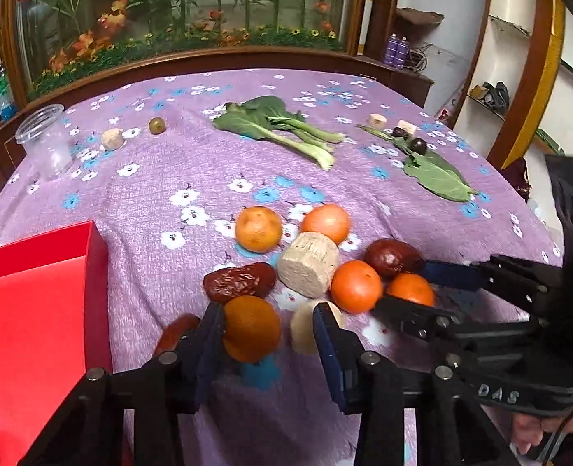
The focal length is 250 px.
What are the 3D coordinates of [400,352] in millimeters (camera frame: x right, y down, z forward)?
(76, 77, 140)

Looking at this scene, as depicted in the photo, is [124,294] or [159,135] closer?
[124,294]

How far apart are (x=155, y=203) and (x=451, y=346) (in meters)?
0.237

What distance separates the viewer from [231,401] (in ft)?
0.368

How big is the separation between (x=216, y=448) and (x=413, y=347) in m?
0.136

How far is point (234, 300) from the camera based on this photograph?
0.409 feet

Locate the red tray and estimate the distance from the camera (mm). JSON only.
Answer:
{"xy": [99, 254], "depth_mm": 144}

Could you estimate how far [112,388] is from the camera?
2.18 inches

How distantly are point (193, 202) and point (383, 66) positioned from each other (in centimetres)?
147.1

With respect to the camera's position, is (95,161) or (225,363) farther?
(95,161)

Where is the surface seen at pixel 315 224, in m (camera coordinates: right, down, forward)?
(0.019, -0.006, 0.169)

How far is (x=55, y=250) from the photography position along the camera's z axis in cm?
13.6

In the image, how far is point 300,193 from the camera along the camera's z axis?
0.743ft

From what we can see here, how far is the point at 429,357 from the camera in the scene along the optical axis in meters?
0.138

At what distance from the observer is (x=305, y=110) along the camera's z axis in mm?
379

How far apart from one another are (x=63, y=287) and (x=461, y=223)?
38.8cm

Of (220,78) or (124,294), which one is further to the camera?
(220,78)

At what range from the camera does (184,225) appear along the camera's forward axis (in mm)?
190
